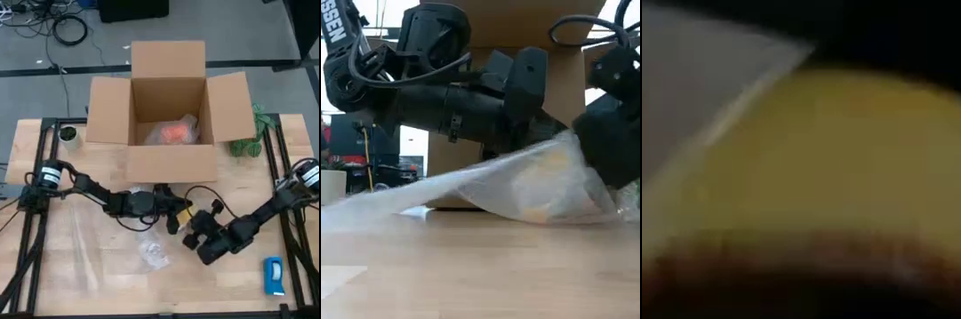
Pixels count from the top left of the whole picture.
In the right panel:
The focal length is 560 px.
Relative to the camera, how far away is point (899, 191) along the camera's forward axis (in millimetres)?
64

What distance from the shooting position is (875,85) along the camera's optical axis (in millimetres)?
71

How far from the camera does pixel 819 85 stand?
0.240ft

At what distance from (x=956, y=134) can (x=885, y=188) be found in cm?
1.2

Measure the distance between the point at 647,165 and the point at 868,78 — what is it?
0.424 ft

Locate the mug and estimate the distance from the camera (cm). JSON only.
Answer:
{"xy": [866, 193], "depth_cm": 6.4}

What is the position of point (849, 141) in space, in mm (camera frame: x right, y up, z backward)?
(6, 2, -67)

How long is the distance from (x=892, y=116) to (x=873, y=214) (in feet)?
0.041

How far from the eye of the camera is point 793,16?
72 mm

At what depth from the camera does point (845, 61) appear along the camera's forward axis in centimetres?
7.3

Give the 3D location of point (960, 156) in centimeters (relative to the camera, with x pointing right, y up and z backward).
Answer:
(1.9, 0.0, -6.7)

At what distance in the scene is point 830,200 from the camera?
0.211ft

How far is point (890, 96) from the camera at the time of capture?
0.069 m

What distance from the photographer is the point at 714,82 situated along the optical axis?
22.8 cm
